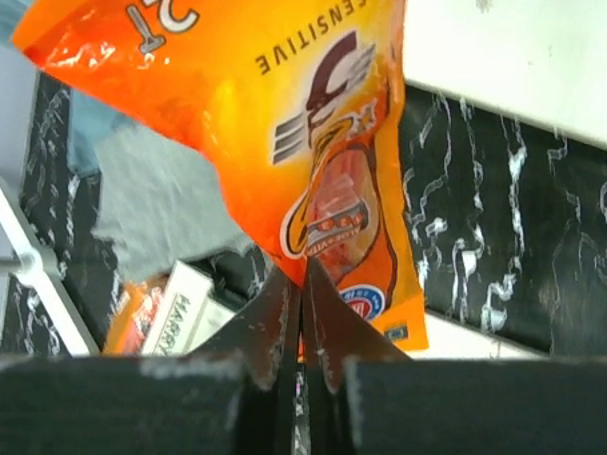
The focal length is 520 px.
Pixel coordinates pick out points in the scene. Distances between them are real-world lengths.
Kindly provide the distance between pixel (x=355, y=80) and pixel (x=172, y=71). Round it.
4 cm
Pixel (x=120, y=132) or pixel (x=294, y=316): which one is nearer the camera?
pixel (x=294, y=316)
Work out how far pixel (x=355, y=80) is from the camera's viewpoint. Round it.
10 cm
